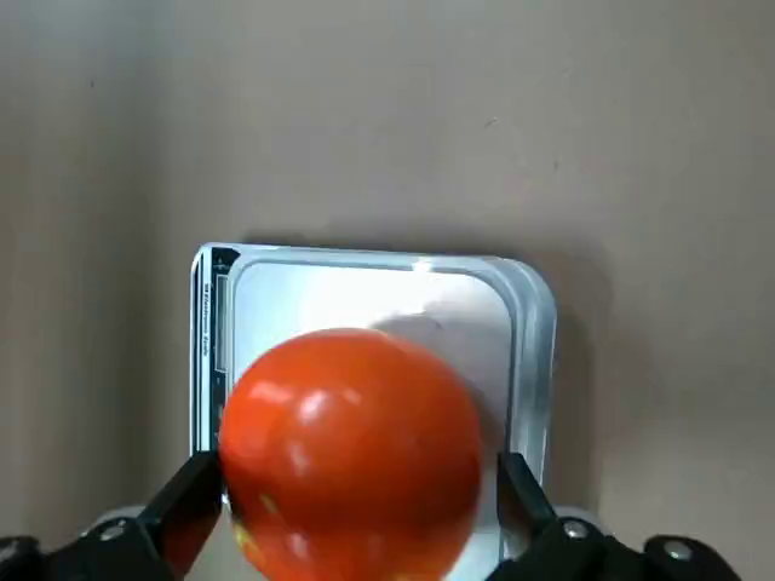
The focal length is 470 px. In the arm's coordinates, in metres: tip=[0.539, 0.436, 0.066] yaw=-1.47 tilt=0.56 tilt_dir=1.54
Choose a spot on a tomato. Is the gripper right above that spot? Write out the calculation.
Tomato: pixel (351, 444)
Going straight down, the gripper lands at: (363, 456)
Offset right in the image ~ 0.017 m, after correcting for the viewing angle (in raw pixels, the point is left of the landing spot)
Offset up in the image ~ 0.016 m
Image right, in the arm's axes = (cos(yaw), sin(yaw)) = (cos(-1.47), sin(-1.47)) = (0.101, -0.995)
Image up, in the arm's axes = (-sin(yaw), cos(yaw)) = (0.995, 0.101)
Move = offset right * image right + offset up * image up = 0.017 * (0.101, -0.995) + 0.016 * (0.995, 0.101) = (0.018, -0.015) m
Target = tip + move = (0.539, 0.436) + (0.018, -0.015) = (0.557, 0.421) m
Distance to move = sqrt(0.018**2 + (-0.015)**2) = 0.023 m
Lined up (within 0.02 m)? 0.023 >= 0.02, so no
